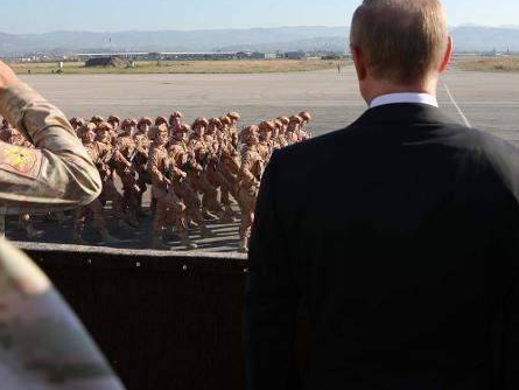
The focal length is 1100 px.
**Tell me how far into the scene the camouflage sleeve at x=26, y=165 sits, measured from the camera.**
1.86 meters.

